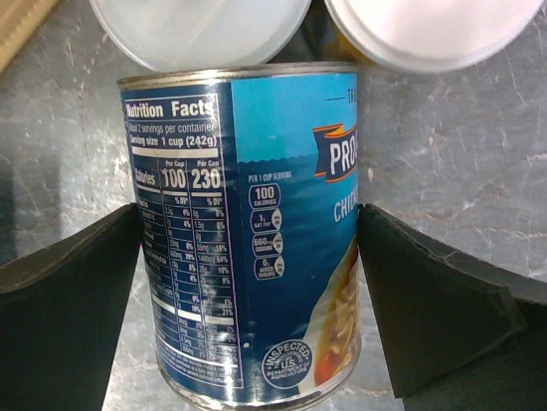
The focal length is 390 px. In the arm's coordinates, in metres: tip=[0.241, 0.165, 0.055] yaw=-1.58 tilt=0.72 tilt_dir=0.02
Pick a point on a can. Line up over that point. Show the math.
Can: pixel (243, 152)
Where the gripper would land: (247, 217)
Offset right in the picture ~ 0.000 m
Offset up in the picture ~ 0.029 m
Picture right, in the arm's axes = (cos(yaw), sin(yaw)) = (cos(-1.58), sin(-1.58)) = (-0.009, -1.000)
Picture up, in the arm's axes = (-sin(yaw), cos(yaw)) = (1.000, -0.009)
Move = offset right * picture right + offset up * picture up = 0.000 * (-0.009, -1.000) + 0.029 * (1.000, -0.009) = (0.029, 0.000) m
New position = tip + move = (0.241, 0.165) + (0.029, 0.000) = (0.270, 0.165) m
Distance to move = sqrt(0.029**2 + 0.000**2) = 0.029 m
Lined up already (within 0.02 m)? 0.029 >= 0.02, so no
